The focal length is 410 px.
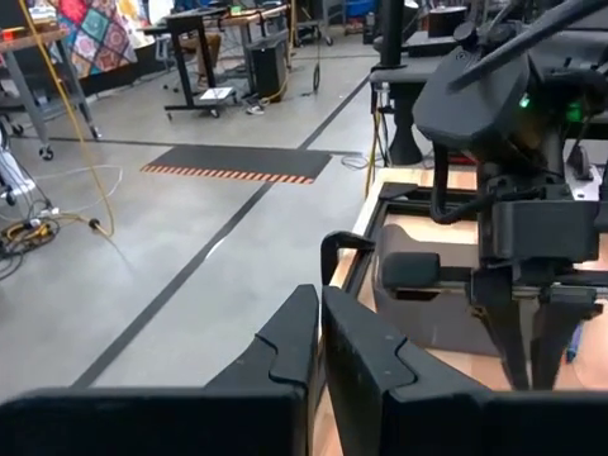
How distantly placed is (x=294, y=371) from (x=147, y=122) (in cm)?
461.9

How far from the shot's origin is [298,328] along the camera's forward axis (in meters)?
0.078

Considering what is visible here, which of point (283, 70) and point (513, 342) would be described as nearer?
point (513, 342)

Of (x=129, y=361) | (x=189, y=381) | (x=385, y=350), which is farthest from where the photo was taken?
(x=129, y=361)

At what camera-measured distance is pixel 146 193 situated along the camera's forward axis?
2.862 meters

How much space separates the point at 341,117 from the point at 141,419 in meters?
3.837

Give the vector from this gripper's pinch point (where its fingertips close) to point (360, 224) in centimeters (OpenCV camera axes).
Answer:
(8.7, -2.5, 56.7)

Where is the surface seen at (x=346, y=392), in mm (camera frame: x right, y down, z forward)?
(8, 32, 81)

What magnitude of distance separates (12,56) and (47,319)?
269.9 cm

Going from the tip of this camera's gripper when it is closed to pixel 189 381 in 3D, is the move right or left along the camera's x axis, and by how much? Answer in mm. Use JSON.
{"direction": "left", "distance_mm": 422}

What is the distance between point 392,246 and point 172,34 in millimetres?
4117

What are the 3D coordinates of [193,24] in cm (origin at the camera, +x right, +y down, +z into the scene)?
(-110.7, -202.2, 402.6)

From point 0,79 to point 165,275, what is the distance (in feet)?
11.457

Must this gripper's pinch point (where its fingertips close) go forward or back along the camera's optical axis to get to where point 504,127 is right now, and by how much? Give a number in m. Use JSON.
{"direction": "forward", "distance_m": 0.127}

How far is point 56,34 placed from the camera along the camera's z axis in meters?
3.436

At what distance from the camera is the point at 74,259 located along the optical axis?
2.239m

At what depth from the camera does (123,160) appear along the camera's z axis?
11.231 ft

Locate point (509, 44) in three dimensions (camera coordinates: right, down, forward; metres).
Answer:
(0.110, -0.098, 0.224)

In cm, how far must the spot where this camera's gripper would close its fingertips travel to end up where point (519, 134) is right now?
20.1

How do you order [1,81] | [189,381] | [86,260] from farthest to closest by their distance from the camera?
[1,81], [86,260], [189,381]

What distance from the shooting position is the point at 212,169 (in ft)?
10.101

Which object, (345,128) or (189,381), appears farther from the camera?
(345,128)

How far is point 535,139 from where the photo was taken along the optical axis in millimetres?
263

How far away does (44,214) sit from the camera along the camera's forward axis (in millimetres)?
2677

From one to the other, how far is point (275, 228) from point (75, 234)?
1.265 meters

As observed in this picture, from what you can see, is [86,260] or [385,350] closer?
[385,350]

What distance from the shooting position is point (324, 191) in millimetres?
2609
